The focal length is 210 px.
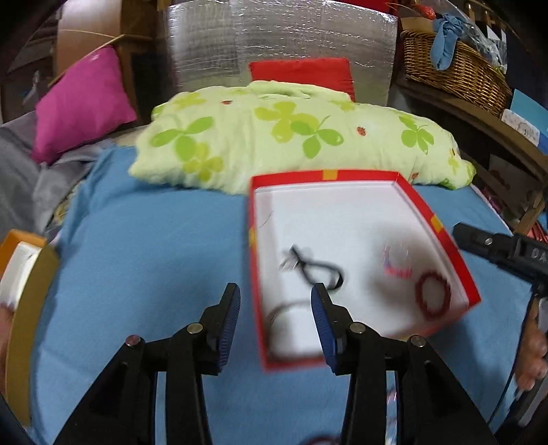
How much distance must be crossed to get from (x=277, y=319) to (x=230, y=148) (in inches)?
10.07

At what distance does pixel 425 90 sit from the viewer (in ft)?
1.683

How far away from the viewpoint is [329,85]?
654 mm

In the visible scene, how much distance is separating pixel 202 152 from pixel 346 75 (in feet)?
2.485

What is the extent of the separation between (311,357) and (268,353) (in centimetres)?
3.9

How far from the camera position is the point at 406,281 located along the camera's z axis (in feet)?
0.687

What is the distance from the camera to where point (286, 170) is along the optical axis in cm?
32.4

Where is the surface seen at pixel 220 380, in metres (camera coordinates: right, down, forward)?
(-0.048, 0.130, 0.150)

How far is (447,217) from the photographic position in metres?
0.300

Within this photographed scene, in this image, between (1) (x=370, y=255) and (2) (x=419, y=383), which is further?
(1) (x=370, y=255)

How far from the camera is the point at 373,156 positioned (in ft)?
1.066

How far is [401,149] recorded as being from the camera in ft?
1.039

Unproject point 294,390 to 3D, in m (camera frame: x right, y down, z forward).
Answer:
(0.017, 0.135, 0.145)

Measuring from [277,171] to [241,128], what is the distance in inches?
3.74

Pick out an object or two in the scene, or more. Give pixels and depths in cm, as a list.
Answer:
- blue bed [154, 260]: 24.4 cm

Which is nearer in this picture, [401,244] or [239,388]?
[239,388]

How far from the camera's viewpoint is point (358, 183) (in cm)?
33.2

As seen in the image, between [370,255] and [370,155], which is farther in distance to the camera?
[370,155]
